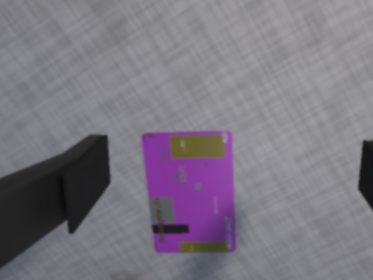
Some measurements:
The alignment correction needed for the card in the gripper frame is 26 millimetres left and 53 millimetres down.
